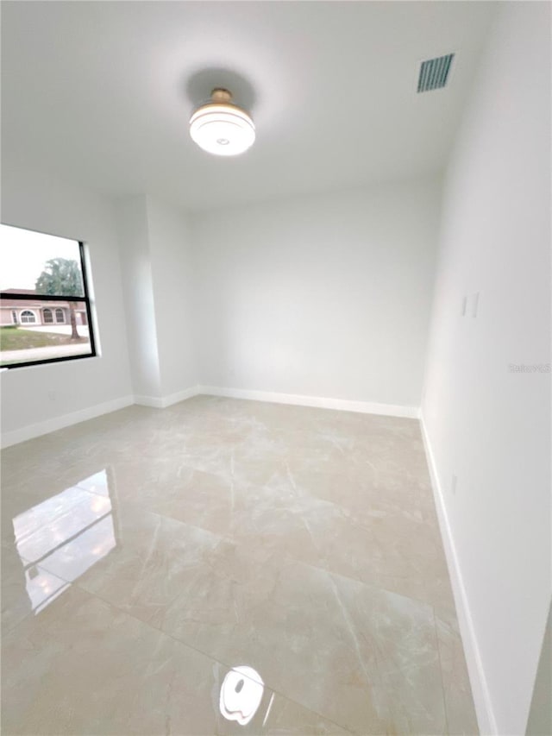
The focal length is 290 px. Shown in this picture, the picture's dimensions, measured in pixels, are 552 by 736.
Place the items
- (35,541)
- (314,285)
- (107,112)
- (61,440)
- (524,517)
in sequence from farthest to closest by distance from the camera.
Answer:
1. (314,285)
2. (61,440)
3. (107,112)
4. (35,541)
5. (524,517)

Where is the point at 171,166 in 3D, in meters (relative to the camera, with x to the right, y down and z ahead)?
(-1.07, -2.05, 2.98)

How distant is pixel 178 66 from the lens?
5.77 ft

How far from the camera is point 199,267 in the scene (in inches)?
177

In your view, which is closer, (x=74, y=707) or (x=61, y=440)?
(x=74, y=707)

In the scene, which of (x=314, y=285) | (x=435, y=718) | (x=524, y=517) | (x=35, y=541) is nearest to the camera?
(x=524, y=517)

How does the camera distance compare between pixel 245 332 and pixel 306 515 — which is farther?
pixel 245 332

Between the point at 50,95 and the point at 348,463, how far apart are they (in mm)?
3530

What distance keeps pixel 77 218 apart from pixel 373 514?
14.1ft

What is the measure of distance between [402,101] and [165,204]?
306 centimetres

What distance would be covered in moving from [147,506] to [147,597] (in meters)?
0.73

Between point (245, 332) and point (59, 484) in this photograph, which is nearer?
point (59, 484)

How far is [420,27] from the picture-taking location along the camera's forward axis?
4.94ft

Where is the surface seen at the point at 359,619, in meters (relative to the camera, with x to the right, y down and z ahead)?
(0.37, 1.10, 1.29)

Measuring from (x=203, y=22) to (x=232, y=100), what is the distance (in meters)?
0.54

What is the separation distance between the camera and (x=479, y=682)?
100 cm

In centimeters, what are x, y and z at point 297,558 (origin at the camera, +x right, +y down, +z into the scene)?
(12, 105, 161)

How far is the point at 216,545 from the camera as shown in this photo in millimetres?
1706

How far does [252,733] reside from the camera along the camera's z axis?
3.09 feet

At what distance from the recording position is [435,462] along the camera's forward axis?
2.31 metres

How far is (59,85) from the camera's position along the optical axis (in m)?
1.90

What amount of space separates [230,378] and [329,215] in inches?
106

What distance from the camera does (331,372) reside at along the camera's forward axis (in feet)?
13.1
